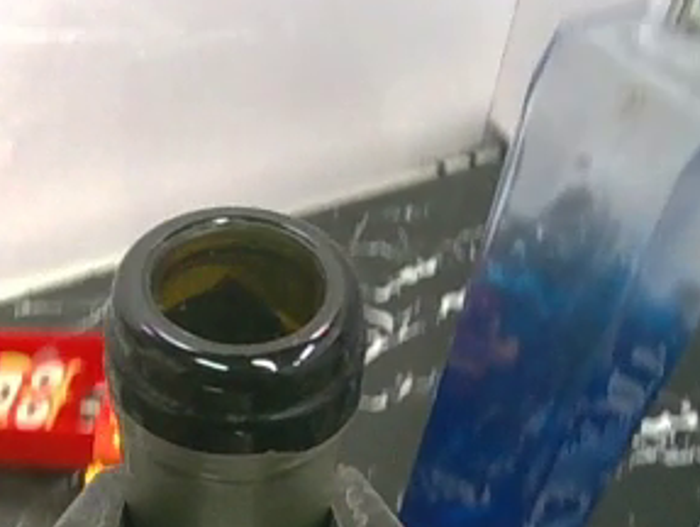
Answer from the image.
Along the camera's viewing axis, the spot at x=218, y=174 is 66.7 cm out.
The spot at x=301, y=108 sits 67.2 cm from the camera.
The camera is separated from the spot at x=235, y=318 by 11.3 cm.
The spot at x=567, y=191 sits 30.0 cm from the camera.
